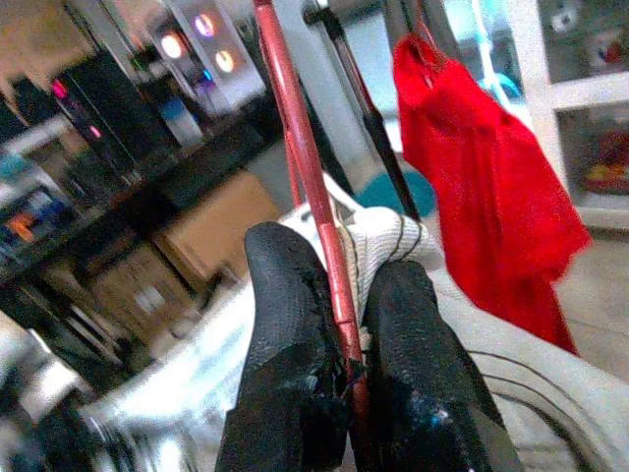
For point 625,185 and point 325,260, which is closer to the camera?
point 325,260

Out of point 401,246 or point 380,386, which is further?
point 401,246

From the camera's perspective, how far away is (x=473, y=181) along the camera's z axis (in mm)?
570

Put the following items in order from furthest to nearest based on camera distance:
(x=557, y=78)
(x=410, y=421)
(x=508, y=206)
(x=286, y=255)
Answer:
(x=557, y=78)
(x=508, y=206)
(x=286, y=255)
(x=410, y=421)

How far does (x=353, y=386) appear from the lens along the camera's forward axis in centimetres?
6.3

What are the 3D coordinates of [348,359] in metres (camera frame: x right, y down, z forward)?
(0.005, 0.021, 0.064)

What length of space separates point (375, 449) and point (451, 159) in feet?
1.857

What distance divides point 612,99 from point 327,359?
1.097 m

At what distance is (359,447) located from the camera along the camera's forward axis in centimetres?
6.3

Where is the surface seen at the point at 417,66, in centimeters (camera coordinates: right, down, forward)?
(14.2, -23.1, 55.1)

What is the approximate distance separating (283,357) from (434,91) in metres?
0.519

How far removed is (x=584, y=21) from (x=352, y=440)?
1091 millimetres

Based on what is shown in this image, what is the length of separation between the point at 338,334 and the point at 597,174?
1.250 meters

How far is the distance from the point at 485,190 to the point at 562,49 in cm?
59.1

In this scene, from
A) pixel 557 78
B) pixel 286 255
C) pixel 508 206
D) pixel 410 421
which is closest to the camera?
pixel 410 421

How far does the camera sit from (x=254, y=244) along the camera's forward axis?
9.1 cm

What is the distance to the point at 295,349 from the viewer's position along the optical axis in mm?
63

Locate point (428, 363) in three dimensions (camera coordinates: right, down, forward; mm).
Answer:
(17, 20, 61)

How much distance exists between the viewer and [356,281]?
80 millimetres

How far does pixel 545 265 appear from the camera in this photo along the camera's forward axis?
0.550m

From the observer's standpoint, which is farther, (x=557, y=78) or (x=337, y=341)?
(x=557, y=78)

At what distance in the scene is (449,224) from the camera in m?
0.645

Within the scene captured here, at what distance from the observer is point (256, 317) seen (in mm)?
72
